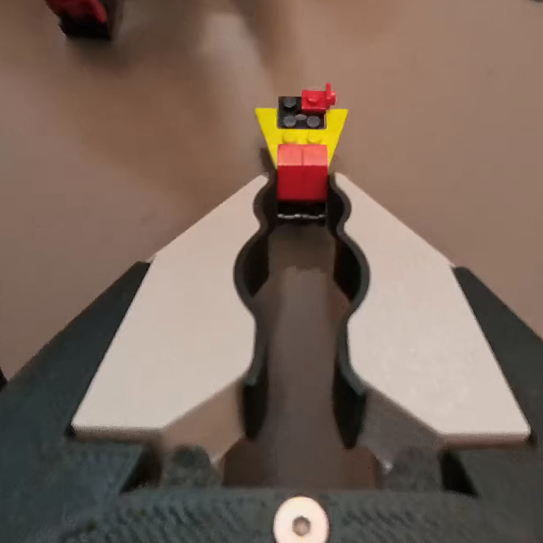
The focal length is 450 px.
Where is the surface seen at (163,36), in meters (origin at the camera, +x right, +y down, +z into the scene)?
(-0.038, -0.087, 0.158)

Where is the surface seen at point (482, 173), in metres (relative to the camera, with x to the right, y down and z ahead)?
(0.081, -0.038, 0.160)

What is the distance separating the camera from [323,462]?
157 mm

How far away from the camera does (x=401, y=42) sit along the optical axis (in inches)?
6.31

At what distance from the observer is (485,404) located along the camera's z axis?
2.67 inches

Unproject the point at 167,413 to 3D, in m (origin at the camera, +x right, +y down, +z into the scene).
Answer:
(-0.015, 0.020, 0.070)

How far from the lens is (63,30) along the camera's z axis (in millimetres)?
153

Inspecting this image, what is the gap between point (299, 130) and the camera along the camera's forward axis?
0.462ft

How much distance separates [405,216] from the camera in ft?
0.523

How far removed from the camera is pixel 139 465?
0.065 meters

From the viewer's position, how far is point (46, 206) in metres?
0.156

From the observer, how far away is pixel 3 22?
6.15 inches
